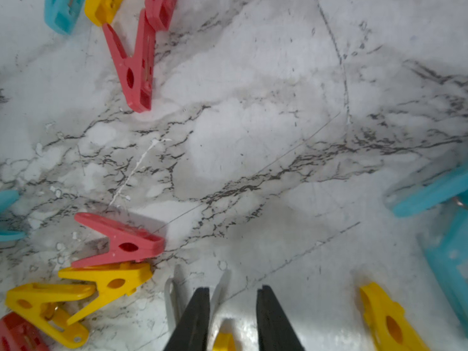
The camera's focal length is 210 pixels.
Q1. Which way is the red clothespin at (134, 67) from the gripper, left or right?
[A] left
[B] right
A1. A

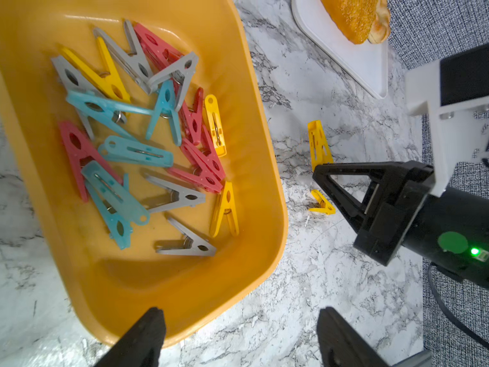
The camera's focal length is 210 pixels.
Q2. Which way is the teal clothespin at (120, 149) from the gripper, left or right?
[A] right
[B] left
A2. B

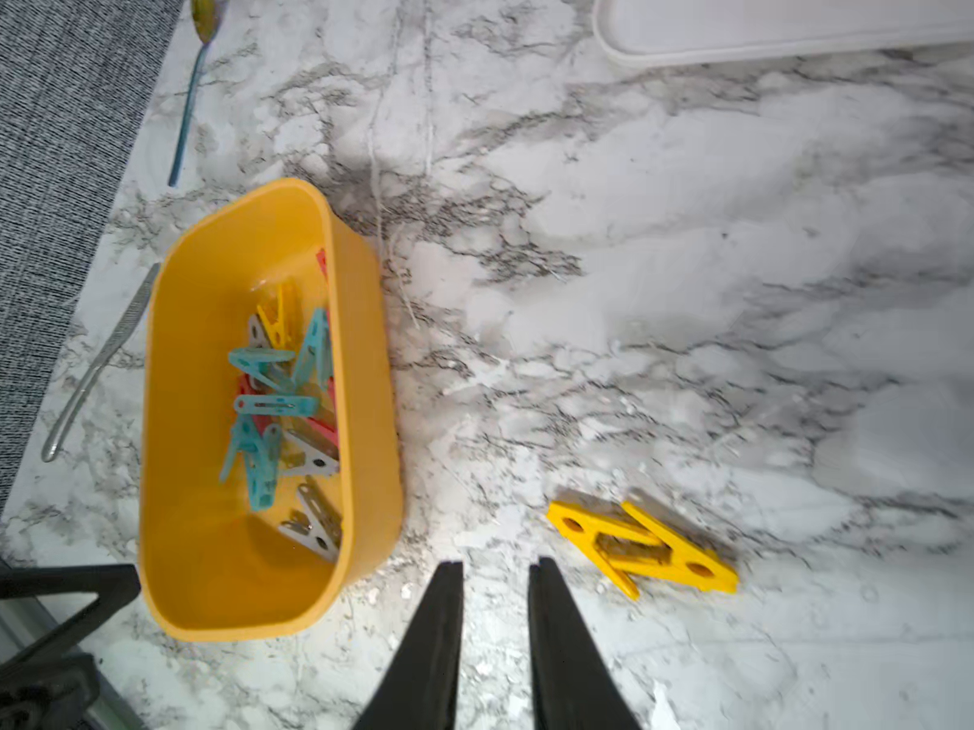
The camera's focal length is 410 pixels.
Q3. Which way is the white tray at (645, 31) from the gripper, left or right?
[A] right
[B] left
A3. A

